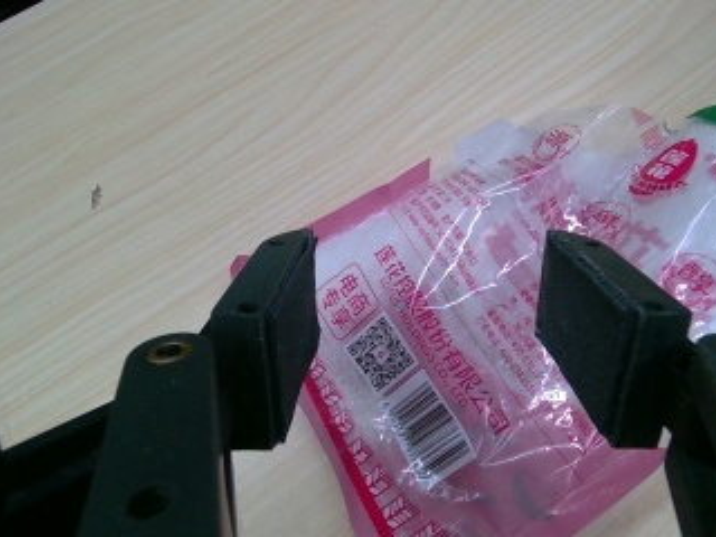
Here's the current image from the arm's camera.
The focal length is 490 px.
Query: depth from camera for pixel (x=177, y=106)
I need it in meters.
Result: 0.306 m
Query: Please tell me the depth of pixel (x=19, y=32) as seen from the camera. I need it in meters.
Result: 0.379 m
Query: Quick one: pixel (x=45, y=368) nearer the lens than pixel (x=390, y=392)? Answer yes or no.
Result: No
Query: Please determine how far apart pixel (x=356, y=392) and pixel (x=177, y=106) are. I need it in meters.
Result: 0.217 m
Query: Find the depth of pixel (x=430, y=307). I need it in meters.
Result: 0.181 m
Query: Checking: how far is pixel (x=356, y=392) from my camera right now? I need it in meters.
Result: 0.191 m
